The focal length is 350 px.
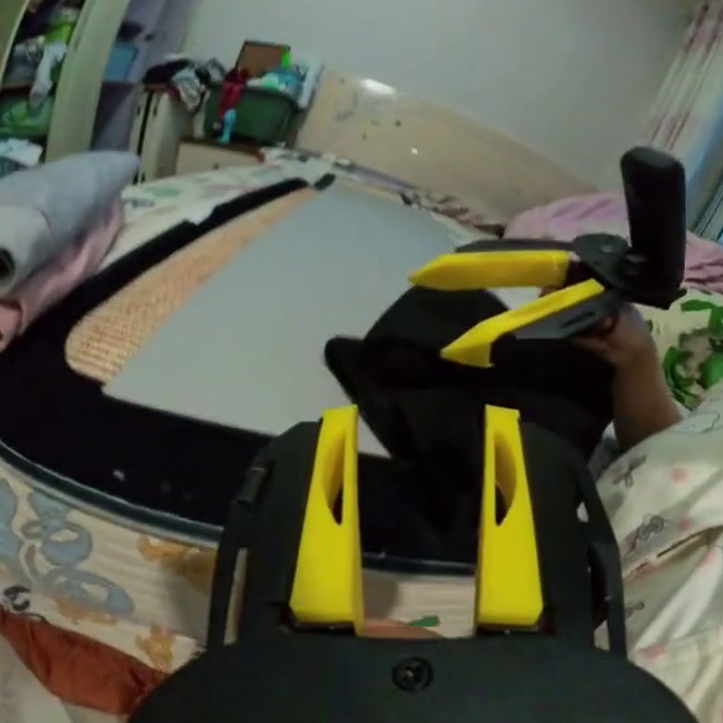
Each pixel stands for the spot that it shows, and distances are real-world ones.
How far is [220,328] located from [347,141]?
2.458 metres

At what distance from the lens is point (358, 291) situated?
0.577 meters

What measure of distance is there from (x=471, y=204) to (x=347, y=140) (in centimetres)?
105.0

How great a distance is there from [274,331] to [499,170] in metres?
2.687

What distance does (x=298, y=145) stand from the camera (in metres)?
2.323

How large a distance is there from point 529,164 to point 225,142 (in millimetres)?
2203

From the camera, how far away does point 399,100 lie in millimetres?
2166

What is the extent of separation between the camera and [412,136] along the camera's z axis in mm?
2282

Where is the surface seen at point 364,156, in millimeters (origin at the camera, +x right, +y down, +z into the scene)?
(-24, -1500, 2348)

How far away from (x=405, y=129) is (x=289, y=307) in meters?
2.443

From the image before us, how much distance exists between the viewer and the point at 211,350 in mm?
362

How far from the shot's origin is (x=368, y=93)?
7.047 ft

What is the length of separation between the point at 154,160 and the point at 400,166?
5.800 feet

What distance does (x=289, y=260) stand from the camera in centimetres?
60.3

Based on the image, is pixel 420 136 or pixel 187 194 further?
pixel 420 136

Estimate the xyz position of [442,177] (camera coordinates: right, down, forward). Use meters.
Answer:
(0.562, -1.404, 2.409)

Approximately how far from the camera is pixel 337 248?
71.8 cm

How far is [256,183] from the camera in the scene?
1097mm

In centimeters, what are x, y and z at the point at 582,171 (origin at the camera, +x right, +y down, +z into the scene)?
(176.6, -167.5, 232.3)
